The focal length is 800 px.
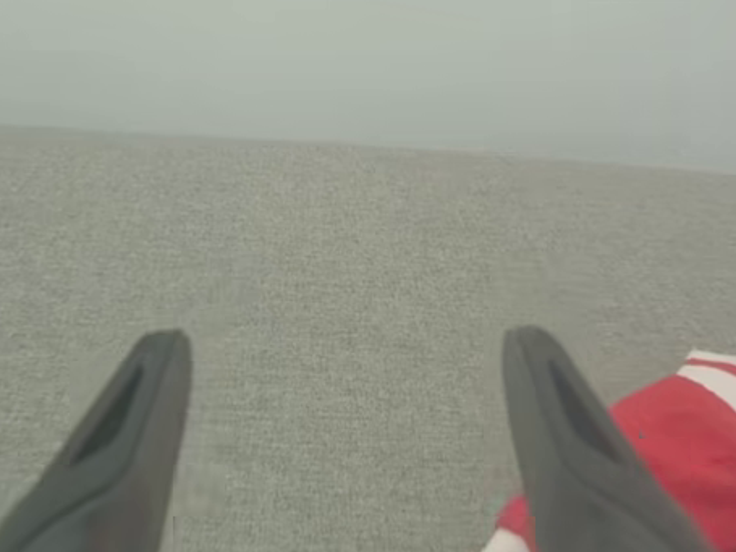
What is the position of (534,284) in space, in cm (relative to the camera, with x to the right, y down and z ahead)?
(6.8, 0.3, 32.4)

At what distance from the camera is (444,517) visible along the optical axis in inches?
8.83

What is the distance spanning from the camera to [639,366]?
0.931 feet

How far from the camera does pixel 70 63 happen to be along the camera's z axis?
0.559 metres

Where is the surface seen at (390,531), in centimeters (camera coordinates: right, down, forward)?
(0.6, 7.2, 21.9)

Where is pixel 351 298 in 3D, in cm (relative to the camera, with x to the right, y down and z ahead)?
(-0.7, 0.9, 30.3)

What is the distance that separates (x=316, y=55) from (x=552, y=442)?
0.515 m

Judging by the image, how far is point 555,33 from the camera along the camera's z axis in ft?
1.847

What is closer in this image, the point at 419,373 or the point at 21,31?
the point at 419,373

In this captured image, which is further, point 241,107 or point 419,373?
point 241,107

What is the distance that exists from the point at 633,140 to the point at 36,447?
51.0 centimetres

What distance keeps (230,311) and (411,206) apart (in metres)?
0.120

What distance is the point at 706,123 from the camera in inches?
23.93

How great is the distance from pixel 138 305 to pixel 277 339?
54 millimetres

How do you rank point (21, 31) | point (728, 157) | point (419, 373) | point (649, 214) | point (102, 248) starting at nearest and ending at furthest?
point (419, 373) → point (102, 248) → point (649, 214) → point (21, 31) → point (728, 157)

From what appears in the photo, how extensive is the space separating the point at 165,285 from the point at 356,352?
3.14 inches

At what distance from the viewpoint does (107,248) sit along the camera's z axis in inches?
12.59

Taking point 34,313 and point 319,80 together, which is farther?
point 319,80

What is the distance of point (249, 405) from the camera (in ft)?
0.832

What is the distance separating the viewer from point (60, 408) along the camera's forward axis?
0.804 feet

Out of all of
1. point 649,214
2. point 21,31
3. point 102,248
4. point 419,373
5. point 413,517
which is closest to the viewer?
point 413,517

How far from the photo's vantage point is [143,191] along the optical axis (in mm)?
369

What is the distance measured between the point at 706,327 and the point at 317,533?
0.180 meters
